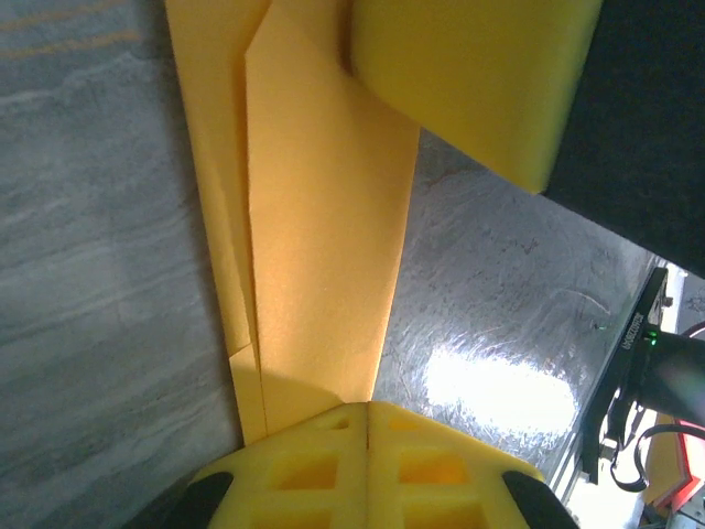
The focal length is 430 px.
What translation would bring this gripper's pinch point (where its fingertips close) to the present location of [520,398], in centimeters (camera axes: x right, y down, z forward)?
(6.6, 2.0, 8.4)

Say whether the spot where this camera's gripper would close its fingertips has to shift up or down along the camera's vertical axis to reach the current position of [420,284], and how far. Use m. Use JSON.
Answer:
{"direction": "up", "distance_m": 0.030}

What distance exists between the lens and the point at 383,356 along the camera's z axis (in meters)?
0.101

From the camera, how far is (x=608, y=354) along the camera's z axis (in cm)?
29.6

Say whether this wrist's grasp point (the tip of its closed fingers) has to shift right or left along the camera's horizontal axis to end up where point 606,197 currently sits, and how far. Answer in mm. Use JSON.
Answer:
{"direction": "right", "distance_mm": 33}

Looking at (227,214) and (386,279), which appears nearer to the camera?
(227,214)

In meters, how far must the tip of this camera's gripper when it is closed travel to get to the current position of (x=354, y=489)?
0.034

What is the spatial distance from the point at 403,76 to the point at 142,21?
36 millimetres

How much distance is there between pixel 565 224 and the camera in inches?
7.16

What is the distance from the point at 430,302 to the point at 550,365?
11.8 cm

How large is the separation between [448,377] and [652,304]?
1.008 ft

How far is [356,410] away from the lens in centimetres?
8.5

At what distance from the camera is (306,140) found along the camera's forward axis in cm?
7.0

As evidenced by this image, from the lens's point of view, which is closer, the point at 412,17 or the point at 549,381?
the point at 412,17

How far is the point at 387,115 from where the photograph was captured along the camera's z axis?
0.081m

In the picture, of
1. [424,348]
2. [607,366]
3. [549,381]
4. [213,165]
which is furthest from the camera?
[607,366]

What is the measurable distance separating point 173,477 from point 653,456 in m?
0.771

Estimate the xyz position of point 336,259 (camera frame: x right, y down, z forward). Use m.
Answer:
(-0.004, -0.001, 0.079)

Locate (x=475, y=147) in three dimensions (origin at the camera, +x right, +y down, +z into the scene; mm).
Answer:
(17, -17, 62)

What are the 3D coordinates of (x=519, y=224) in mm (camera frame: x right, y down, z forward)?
(55, -14, 146)

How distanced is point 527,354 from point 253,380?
13.4 cm

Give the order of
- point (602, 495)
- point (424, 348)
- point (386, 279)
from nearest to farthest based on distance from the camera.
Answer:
point (386, 279)
point (424, 348)
point (602, 495)

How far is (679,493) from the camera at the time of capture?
0.638m

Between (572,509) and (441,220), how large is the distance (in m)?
0.284

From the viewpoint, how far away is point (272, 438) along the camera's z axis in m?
0.074

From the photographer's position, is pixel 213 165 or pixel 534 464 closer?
pixel 213 165

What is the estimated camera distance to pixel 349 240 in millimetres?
81
